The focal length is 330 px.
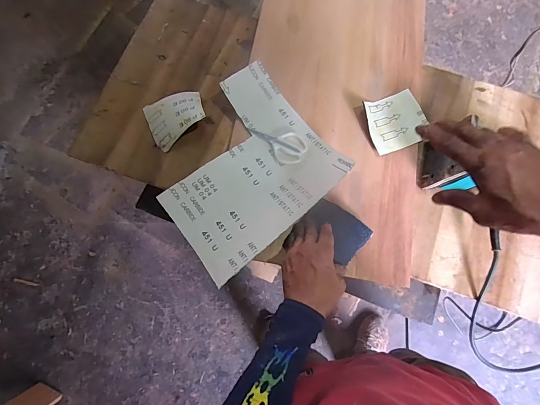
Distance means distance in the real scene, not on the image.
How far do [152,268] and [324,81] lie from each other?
1073 millimetres

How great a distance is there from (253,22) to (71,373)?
4.605ft

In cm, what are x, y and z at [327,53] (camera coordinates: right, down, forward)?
(11.8, -30.8, 67.3)

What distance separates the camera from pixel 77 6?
1.986 metres

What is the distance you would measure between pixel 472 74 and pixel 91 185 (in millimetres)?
1937

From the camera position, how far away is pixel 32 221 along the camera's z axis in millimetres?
1448

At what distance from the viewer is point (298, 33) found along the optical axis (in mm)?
688

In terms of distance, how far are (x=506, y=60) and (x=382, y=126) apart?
158.8 cm

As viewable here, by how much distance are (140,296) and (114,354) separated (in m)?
0.234

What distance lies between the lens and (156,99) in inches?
26.30

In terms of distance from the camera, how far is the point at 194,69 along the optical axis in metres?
0.696

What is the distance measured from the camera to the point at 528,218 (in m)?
0.301

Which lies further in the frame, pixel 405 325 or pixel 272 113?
pixel 405 325

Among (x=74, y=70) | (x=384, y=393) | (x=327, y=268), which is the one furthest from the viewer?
(x=74, y=70)

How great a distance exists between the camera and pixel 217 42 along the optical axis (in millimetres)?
718

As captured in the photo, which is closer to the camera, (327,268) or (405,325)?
(327,268)

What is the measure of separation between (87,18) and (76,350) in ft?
5.678

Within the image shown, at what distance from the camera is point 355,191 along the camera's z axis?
588mm

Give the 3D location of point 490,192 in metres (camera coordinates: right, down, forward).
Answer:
(0.218, -0.010, 0.324)

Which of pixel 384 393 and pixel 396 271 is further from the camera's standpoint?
pixel 396 271

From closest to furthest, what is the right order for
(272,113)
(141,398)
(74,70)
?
(272,113) < (141,398) < (74,70)

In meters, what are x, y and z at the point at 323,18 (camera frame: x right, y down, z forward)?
(0.115, -0.392, 0.697)

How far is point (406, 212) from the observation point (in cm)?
58.2
